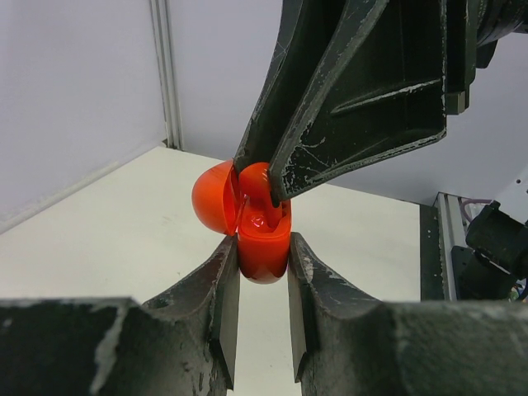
Where would the red earbud be in the camera's coordinate system (x forward, y left, z up)? Give x, y, z in centimeters.
=> (12.1, 0.1, -0.9)
What is the 3D position of the case lid relative to the camera, given as x, y, z in centimeters with axes x forward, y left, z up?
=> (11.7, 2.0, 0.0)
